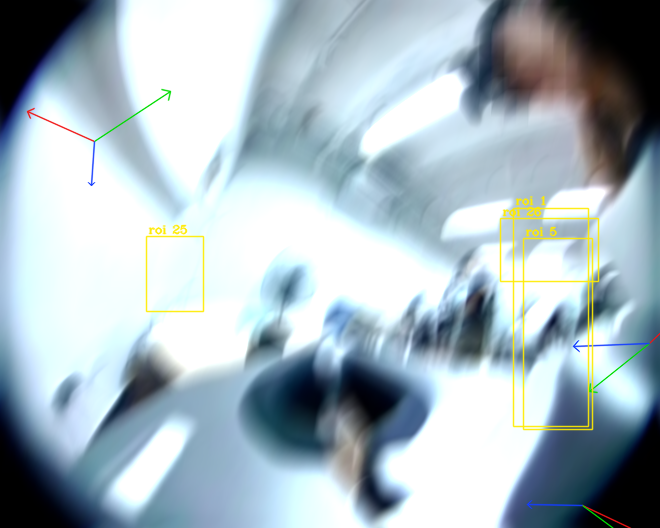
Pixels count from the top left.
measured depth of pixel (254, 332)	0.43 m
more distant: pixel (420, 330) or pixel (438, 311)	pixel (438, 311)
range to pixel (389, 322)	1.99 m
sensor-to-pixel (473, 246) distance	4.72 m
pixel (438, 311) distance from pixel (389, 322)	4.57 m
